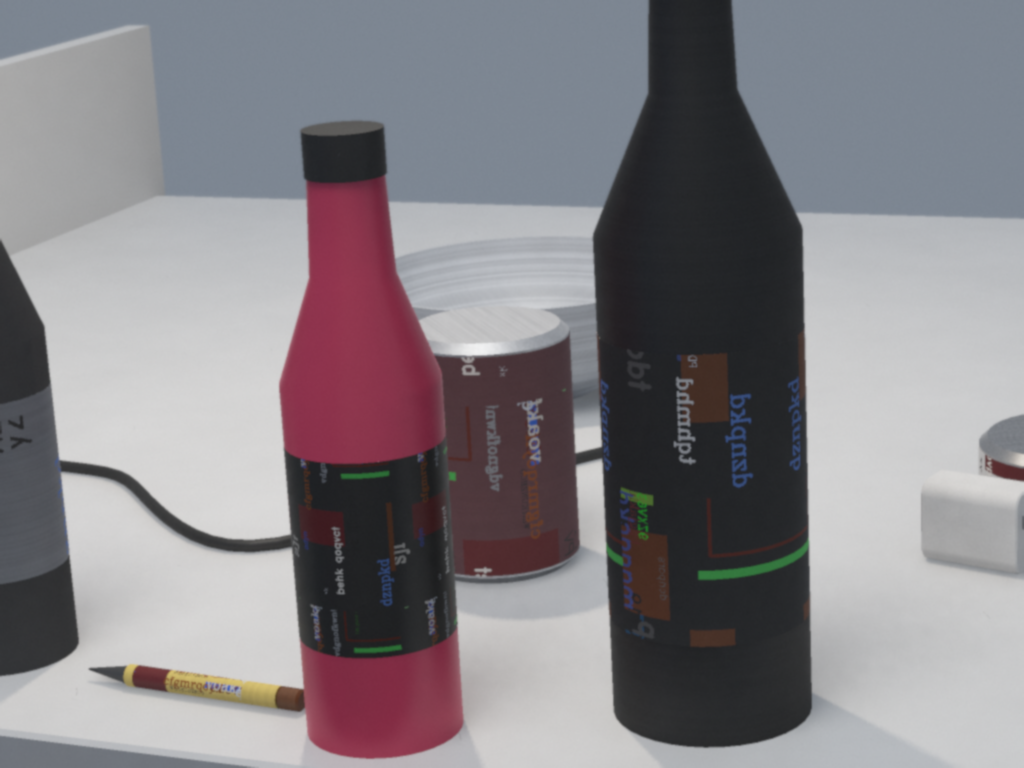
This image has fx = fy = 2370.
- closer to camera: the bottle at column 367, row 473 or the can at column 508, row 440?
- the bottle
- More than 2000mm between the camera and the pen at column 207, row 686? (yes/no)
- no
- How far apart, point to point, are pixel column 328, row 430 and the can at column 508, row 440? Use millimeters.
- 193mm
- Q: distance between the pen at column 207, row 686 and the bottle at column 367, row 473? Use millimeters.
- 142mm
